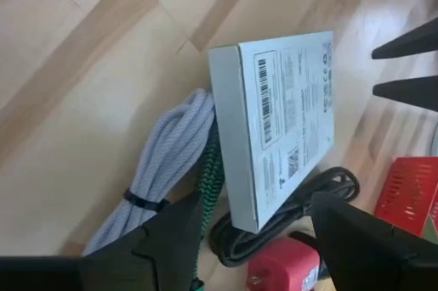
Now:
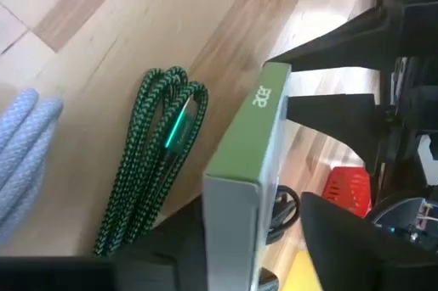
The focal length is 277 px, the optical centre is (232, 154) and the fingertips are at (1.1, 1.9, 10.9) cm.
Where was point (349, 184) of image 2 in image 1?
[414, 176]
